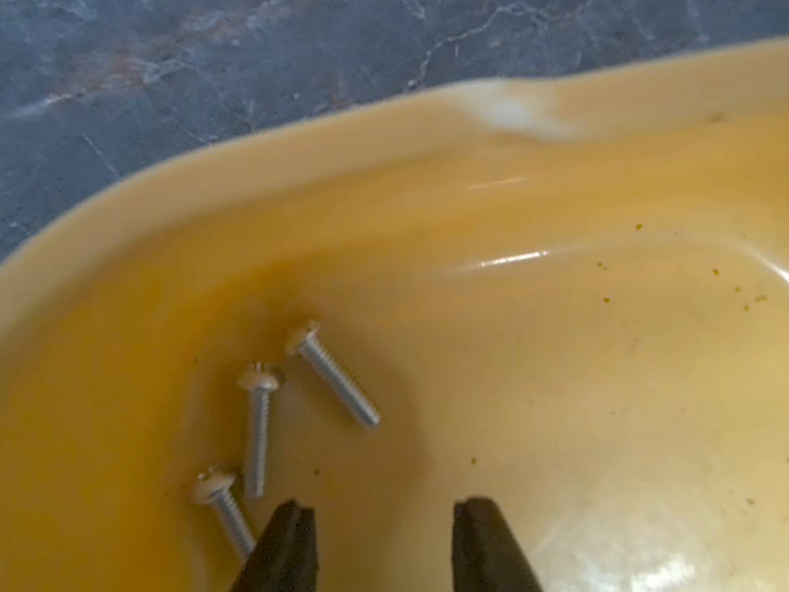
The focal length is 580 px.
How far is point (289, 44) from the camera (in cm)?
12.3
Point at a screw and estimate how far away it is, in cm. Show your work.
Pixel: (301, 344)
Opposite edges: (297, 329), (363, 425)
Apparent span = √((363 - 297)² + (425 - 329)²) = 116 px
Real span ≈ 2.2 cm
Distance = focal length · real span / apparent span = 580 · 2.2 / 116 = 11.0 cm
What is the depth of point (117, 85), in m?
0.12
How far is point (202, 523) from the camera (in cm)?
11.2
